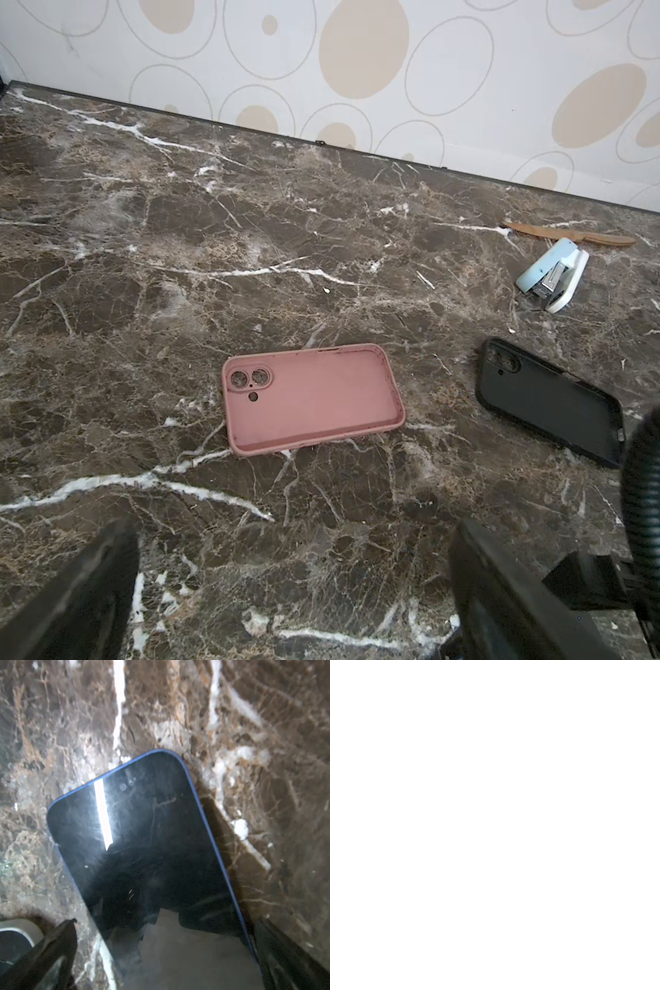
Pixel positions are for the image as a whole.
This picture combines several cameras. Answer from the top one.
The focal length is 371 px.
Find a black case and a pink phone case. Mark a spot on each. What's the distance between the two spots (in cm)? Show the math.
Black case: pixel (549, 400), depth ≈ 35.9 cm
Pink phone case: pixel (309, 397), depth ≈ 31.0 cm
Gap across the image ≈ 23.5 cm
Depth gap = 35.9 - 31.0 = 4.9 cm
Straight-line distance = sqrt(gap across the image^2 + depth gap^2) = sqrt(23.5^2 + 4.9^2) = 24.0 cm
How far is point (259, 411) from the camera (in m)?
0.295
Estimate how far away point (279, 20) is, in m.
0.412
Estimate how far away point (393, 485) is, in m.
0.292
